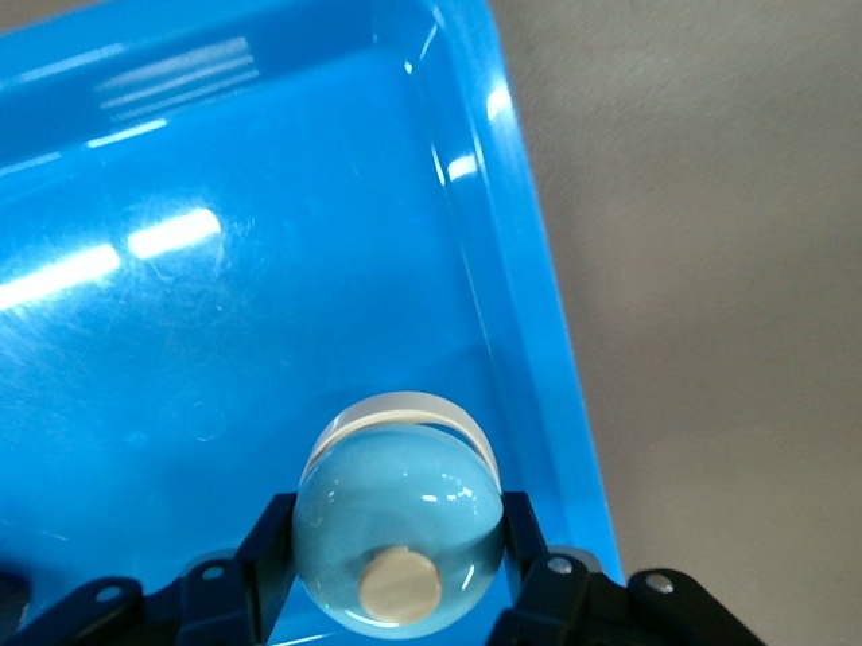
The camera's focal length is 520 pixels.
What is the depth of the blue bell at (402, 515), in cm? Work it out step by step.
Real span: about 5.4 cm
Opposite edges: (292, 515), (503, 515)
Apparent span = 503 - 292 = 211 px
Distance = focal length * real span / apparent span = 520 * 5.4 / 211 = 13.3 cm
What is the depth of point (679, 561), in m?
0.22
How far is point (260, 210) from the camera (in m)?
0.18
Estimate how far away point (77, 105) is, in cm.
16.3
